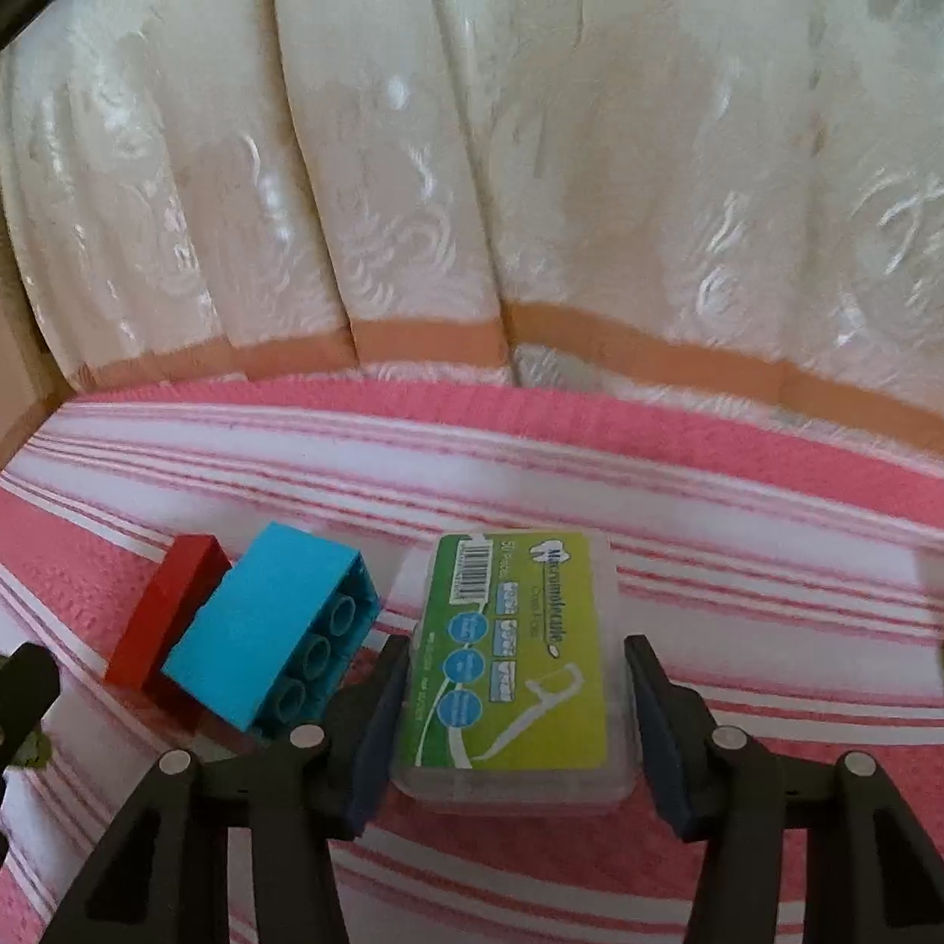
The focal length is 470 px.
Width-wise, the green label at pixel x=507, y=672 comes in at 0.043 metres.
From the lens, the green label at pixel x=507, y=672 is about 0.101 metres away.
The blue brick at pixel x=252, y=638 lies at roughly 0.113 metres from the camera.
